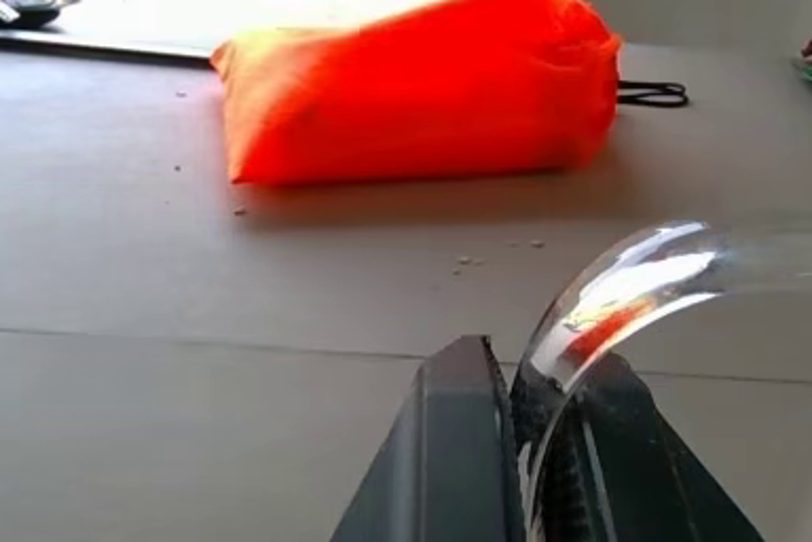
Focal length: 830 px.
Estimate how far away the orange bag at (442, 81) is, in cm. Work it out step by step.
Real span ≈ 15.8 cm
Endpoints: (224, 102), (616, 66)
Apparent span = √((616 − 224)² + (102 − 66)²) = 394 px
Distance from the camera = focal length × real span / apparent span = 830 × 15.8 / 394 = 33.3 cm
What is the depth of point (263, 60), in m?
0.332
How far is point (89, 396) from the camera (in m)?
0.186
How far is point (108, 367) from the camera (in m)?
0.196
